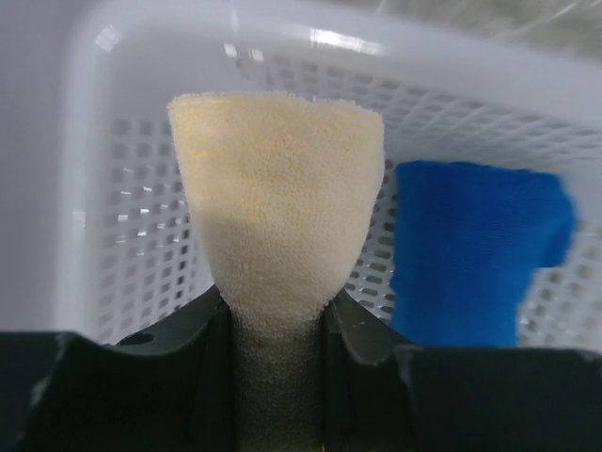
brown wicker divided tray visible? no
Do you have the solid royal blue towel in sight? yes
